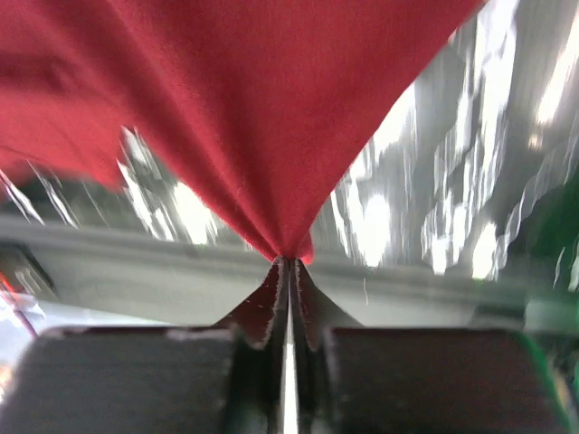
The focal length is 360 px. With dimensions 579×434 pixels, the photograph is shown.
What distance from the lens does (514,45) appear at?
15.0 centimetres

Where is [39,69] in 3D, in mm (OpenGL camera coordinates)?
(-147, 88, -203)

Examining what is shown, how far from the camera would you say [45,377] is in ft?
0.104

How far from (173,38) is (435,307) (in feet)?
0.848

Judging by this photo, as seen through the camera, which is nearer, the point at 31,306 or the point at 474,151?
the point at 474,151

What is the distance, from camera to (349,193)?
22.2 centimetres

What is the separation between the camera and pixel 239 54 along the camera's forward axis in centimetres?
17.4

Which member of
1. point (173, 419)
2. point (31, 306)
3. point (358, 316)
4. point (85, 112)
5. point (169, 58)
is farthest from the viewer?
point (31, 306)

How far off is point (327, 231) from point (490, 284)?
0.404 ft

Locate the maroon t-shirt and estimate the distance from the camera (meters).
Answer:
(262, 108), 0.193 meters

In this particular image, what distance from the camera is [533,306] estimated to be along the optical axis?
25.4 cm

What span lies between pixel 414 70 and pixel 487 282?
165mm

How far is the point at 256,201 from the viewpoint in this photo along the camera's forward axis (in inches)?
8.87

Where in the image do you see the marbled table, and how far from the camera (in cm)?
(430,203), 21.5 cm

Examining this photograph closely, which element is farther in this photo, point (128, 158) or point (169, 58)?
point (128, 158)

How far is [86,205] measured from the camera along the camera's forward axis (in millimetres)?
287

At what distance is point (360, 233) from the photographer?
245 mm

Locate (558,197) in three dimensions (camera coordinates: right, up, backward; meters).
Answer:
(0.148, 0.013, -0.195)

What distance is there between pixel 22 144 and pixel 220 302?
0.203 metres
